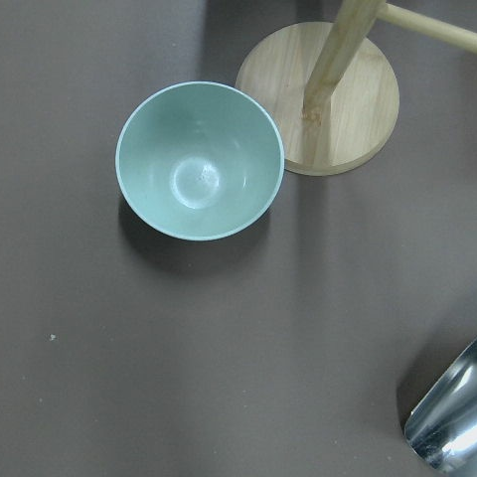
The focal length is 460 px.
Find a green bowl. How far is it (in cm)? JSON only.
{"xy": [200, 161], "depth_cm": 41.7}
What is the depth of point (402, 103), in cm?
42.9
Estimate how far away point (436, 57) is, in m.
0.437
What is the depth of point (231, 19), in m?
0.452
